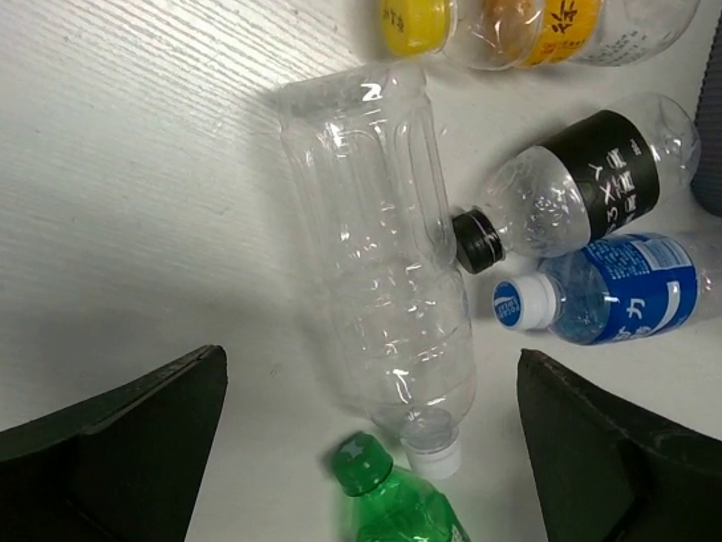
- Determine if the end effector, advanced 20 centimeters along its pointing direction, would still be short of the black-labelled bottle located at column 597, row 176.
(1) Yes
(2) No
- (2)
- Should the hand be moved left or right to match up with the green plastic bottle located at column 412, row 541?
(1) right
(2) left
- (1)
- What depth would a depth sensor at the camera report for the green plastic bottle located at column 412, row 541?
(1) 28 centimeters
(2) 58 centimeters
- (1)
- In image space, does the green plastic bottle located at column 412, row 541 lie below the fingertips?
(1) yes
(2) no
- (1)
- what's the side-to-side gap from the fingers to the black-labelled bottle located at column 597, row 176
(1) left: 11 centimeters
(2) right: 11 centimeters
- (2)
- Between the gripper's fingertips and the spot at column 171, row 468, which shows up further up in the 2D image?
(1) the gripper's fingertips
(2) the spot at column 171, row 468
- (1)
